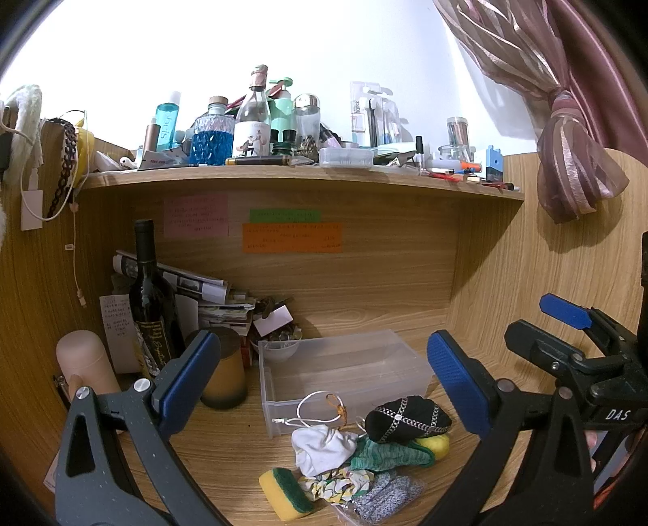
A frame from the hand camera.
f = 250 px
How far from the camera would you say the spot at (502, 124) is (centimeters)? Number only.
Answer: 40.8
How far from the camera would you say the spot at (446, 282) is (centimeters)? Number only.
Answer: 60.1
How far from the camera would you say the spot at (335, 69) is (centimeters)? Number only.
Answer: 45.2
How far from the camera would you say the spot at (300, 124) is (centimeters)? Number only.
Answer: 36.1
